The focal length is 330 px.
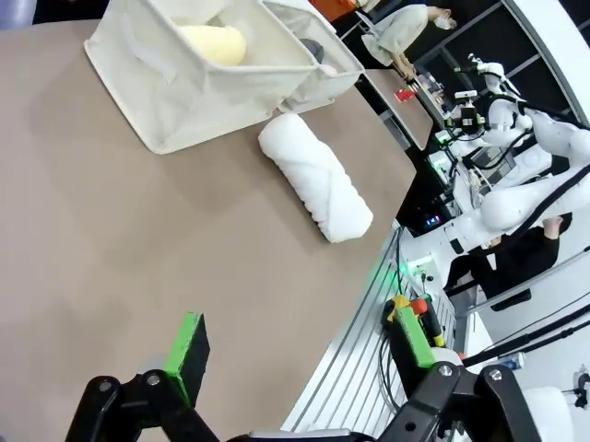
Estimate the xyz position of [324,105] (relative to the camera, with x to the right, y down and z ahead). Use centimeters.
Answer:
(7.1, -28.9, 76.2)

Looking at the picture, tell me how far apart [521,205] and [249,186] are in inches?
28.33

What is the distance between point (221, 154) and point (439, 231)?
75.0 cm

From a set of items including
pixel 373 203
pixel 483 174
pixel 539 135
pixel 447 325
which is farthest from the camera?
pixel 483 174

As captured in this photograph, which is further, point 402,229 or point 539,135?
point 402,229

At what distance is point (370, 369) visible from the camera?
0.660 m

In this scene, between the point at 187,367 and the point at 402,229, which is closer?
the point at 187,367

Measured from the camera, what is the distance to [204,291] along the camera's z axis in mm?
327

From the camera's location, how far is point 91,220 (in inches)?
10.73

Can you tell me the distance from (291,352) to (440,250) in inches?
28.58

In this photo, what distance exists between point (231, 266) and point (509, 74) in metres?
4.466

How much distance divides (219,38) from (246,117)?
137 mm

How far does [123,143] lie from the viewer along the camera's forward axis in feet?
1.106

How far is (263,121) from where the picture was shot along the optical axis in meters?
0.551

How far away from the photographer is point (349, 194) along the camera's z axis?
0.482 metres

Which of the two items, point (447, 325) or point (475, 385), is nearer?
point (475, 385)

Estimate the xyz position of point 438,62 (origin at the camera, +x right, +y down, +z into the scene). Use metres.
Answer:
(1.905, -2.174, 3.778)

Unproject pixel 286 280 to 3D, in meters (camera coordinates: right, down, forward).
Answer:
(-0.010, 0.068, 0.414)

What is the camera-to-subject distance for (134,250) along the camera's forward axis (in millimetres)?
292

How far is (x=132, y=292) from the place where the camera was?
0.271 metres

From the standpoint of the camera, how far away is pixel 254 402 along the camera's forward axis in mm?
298

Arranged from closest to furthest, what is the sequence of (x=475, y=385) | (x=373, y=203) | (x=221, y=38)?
(x=475, y=385) → (x=221, y=38) → (x=373, y=203)

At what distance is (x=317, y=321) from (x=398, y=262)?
24.67 inches
